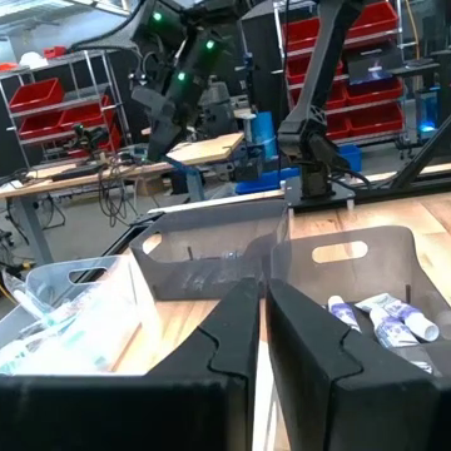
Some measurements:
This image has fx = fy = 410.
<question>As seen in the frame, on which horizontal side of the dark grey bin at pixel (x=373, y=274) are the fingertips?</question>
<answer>left</answer>
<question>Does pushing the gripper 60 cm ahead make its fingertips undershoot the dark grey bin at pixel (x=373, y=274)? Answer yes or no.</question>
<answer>No.</answer>
